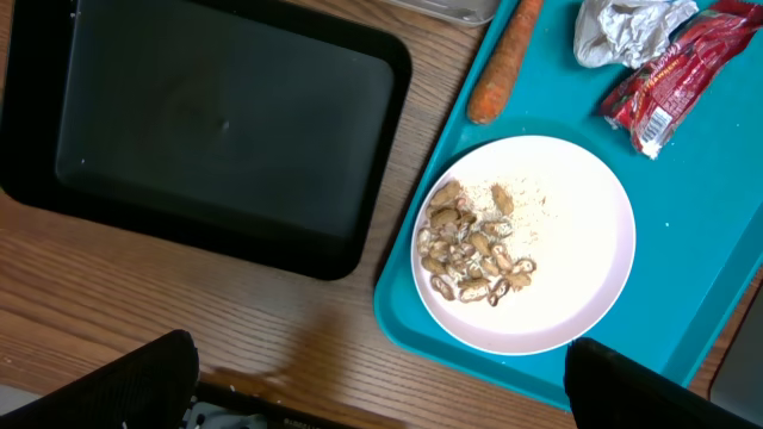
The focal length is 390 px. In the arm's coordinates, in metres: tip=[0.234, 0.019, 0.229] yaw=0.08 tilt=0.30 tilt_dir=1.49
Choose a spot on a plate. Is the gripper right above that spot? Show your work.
Plate: at (570, 219)
Spot straight below the gripper: (367, 214)
Gap right in the picture ≈ 0.172 m
Gap up in the picture ≈ -0.004 m
Picture right, in the arm's axes = (cos(yaw), sin(yaw)) = (cos(0.08), sin(0.08)) = (0.997, 0.080)
Picture up, in the arm's axes = (-sin(yaw), cos(yaw)) = (-0.080, 0.997)
Move = gap right × picture right + gap up × picture up = 0.172 × (0.997, 0.080) + (-0.004) × (-0.080, 0.997) = (0.172, 0.010) m
Target = tip + move = (0.234, 0.019) + (0.172, 0.010) = (0.406, 0.029) m
Length of the move = √(0.172² + 0.010²) = 0.172 m
Lined up (within 0.02 m)? 0.172 ≥ 0.02, so no
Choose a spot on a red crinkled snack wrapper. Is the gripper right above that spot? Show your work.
Red crinkled snack wrapper: at (647, 106)
Spot straight below the gripper: (367, 214)
Gap right in the picture ≈ 0.211 m
Gap up in the picture ≈ 0.087 m
Picture right, in the arm's axes = (cos(yaw), sin(yaw)) = (cos(0.08), sin(0.08)) = (0.997, 0.080)
Picture up, in the arm's axes = (-sin(yaw), cos(yaw)) = (-0.080, 0.997)
Move = gap right × picture right + gap up × picture up = 0.211 × (0.997, 0.080) + 0.087 × (-0.080, 0.997) = (0.203, 0.104) m
Target = tip + move = (0.234, 0.019) + (0.203, 0.104) = (0.437, 0.123) m
Length of the move = √(0.203² + 0.104²) = 0.228 m
Lined up (within 0.02 m)? 0.228 ≥ 0.02, so no
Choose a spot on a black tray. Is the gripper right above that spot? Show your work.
Black tray: at (203, 112)
Spot straight below the gripper: (367, 214)
Gap right in the picture ≈ -0.130 m
Gap up in the picture ≈ 0.080 m
Picture right, in the arm's axes = (cos(yaw), sin(yaw)) = (cos(0.08), sin(0.08)) = (0.997, 0.080)
Picture up, in the arm's axes = (-sin(yaw), cos(yaw)) = (-0.080, 0.997)
Move = gap right × picture right + gap up × picture up = -0.130 × (0.997, 0.080) + 0.080 × (-0.080, 0.997) = (-0.136, 0.069) m
Target = tip + move = (0.234, 0.019) + (-0.136, 0.069) = (0.098, 0.088) m
Length of the move = √((-0.136)² + 0.069²) = 0.153 m
Lined up (within 0.02 m)? 0.153 ≥ 0.02, so no
